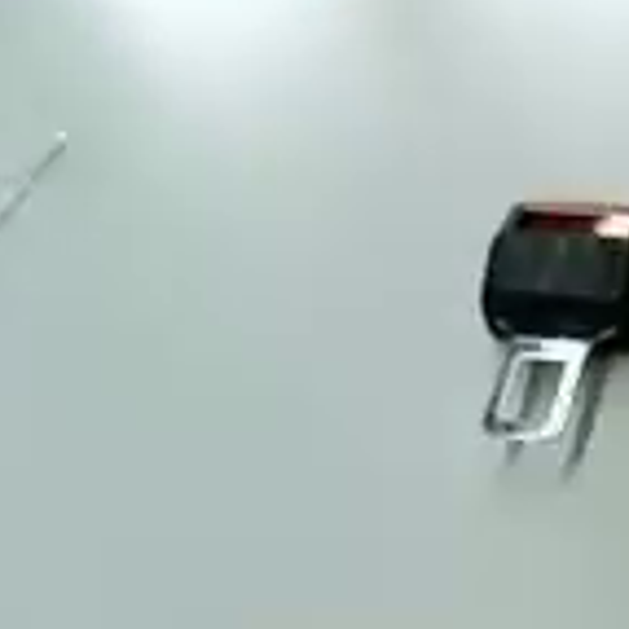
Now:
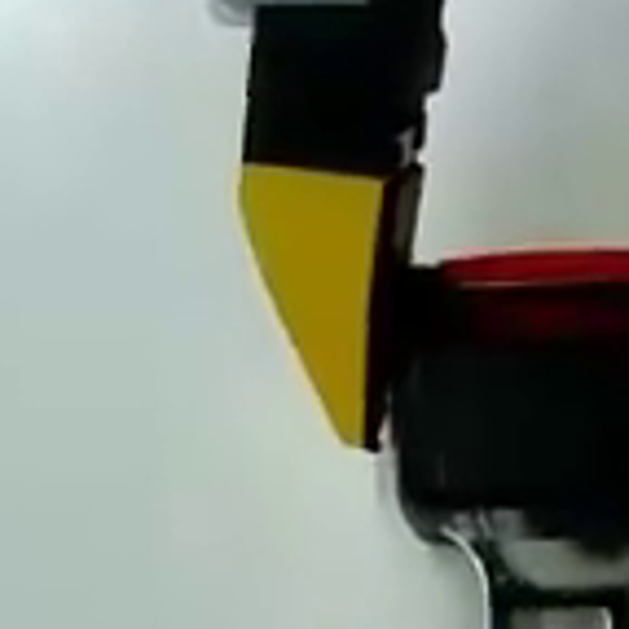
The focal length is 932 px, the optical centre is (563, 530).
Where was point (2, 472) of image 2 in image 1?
[91, 589]
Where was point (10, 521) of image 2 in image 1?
[90, 623]
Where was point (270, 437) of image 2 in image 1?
[261, 609]
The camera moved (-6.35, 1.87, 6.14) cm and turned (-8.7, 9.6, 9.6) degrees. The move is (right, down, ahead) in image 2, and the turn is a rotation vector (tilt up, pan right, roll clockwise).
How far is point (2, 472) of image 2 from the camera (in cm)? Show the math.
Same point in image 1: (91, 589)
Lens distortion: too large to triangulate
Depth by eye ≈ 15.7 cm
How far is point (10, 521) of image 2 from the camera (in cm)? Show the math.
Same point in image 1: (90, 623)
Lens distortion: too large to triangulate
Depth by eye ≈ 15.3 cm
